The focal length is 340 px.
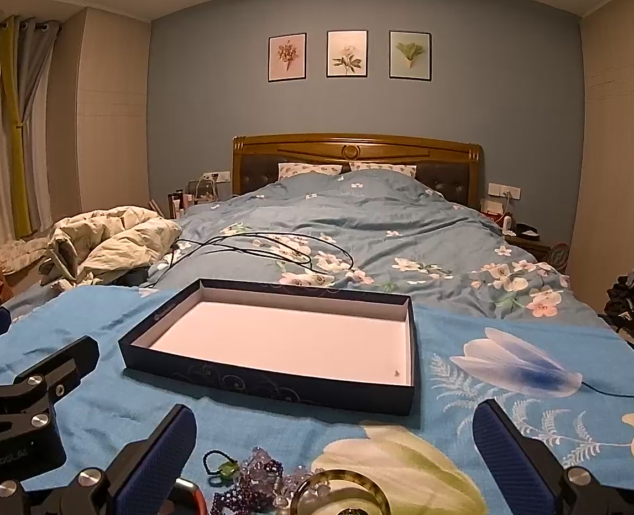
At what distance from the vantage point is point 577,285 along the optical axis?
2.004 metres

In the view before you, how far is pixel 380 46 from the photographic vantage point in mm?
2125

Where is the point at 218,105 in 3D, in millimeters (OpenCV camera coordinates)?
(-813, -1284, 2535)

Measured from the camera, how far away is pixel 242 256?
2.585 ft

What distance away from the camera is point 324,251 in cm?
103.9

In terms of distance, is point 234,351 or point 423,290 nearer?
point 234,351

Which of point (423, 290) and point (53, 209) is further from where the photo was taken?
point (53, 209)

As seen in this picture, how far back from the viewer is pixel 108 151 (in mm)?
2315

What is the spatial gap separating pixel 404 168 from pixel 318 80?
939 millimetres

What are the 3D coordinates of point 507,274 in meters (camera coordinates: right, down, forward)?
(0.536, 0.031, 0.851)

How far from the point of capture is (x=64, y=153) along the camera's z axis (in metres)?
2.013

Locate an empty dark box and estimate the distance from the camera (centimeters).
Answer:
[276,343], 36.9 centimeters

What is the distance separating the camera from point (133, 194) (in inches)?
106.05

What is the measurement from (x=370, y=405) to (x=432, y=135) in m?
2.358

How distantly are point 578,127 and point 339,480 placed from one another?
9.363 ft

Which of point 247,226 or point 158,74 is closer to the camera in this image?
point 247,226

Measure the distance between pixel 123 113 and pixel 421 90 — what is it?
93.77 inches

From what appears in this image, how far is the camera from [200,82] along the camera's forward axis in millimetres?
2505
